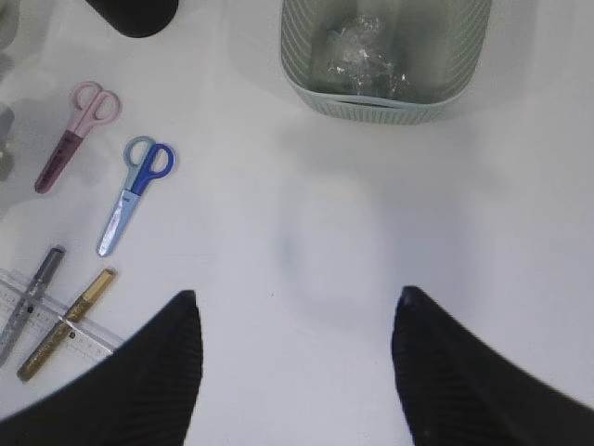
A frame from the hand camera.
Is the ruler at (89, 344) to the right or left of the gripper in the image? left
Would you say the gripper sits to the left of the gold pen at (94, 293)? nope
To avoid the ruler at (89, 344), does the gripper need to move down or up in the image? up
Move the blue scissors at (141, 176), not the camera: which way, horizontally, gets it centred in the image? right
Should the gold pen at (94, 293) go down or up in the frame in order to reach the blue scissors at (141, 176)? up
